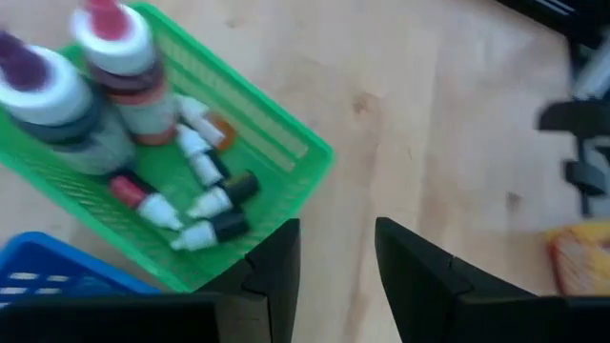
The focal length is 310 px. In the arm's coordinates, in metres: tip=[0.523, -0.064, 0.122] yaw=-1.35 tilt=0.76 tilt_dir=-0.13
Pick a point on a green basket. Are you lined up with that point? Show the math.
Green basket: pixel (285, 143)
Going straight down, the gripper lands at: (271, 258)
Offset right in the image ≈ -0.002 m
Offset up in the image ≈ 0.069 m
Image right, in the arm's axes = (cos(yaw), sin(yaw)) = (cos(-1.35), sin(-1.35)) = (0.219, -0.976)
Image up, in the arm's axes = (-sin(yaw), cos(yaw)) = (0.976, 0.219)
Move = offset right * image right + offset up * image up = -0.002 * (0.219, -0.976) + 0.069 * (0.976, 0.219) = (0.067, 0.017) m
Goal = tip + move = (0.523, -0.064) + (0.067, 0.017) = (0.590, -0.047) m
Length of the move = sqrt(0.067^2 + 0.017^2) = 0.069 m
Lined up (within 0.02 m)? 0.069 >= 0.02, so no
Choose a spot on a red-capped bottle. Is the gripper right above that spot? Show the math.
Red-capped bottle: pixel (125, 57)
Going straight down, the gripper lands at: (271, 258)
Offset right in the image ≈ -0.084 m
Offset up in the image ≈ 0.071 m
Image right, in the arm's axes = (cos(yaw), sin(yaw)) = (cos(-1.35), sin(-1.35)) = (0.219, -0.976)
Image up, in the arm's axes = (-sin(yaw), cos(yaw)) = (0.976, 0.219)
Move = offset right * image right + offset up * image up = -0.084 * (0.219, -0.976) + 0.071 * (0.976, 0.219) = (0.051, 0.098) m
Goal = tip + move = (0.523, -0.064) + (0.051, 0.098) = (0.574, 0.034) m
Length of the move = sqrt(0.051^2 + 0.098^2) = 0.110 m
Lined up (within 0.02 m)? 0.110 >= 0.02, so no
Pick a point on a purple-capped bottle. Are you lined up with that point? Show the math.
Purple-capped bottle: pixel (48, 90)
Going straight down, the gripper lands at: (271, 258)
Offset right in the image ≈ -0.106 m
Offset up in the image ≈ 0.048 m
Image right, in the arm's axes = (cos(yaw), sin(yaw)) = (cos(-1.35), sin(-1.35)) = (0.219, -0.976)
Image up, in the arm's axes = (-sin(yaw), cos(yaw)) = (0.976, 0.219)
Move = offset right * image right + offset up * image up = -0.106 * (0.219, -0.976) + 0.048 * (0.976, 0.219) = (0.024, 0.114) m
Goal = tip + move = (0.523, -0.064) + (0.024, 0.114) = (0.547, 0.050) m
Length of the move = sqrt(0.024^2 + 0.114^2) = 0.116 m
Lined up (within 0.02 m)? 0.116 >= 0.02, so no
